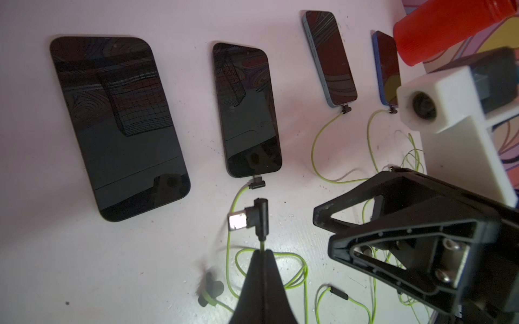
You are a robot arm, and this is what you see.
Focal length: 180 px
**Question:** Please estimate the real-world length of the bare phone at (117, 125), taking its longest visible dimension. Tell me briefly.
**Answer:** About 0.151 m, I think.

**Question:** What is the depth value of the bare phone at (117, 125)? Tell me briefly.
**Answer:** Around 0.158 m.

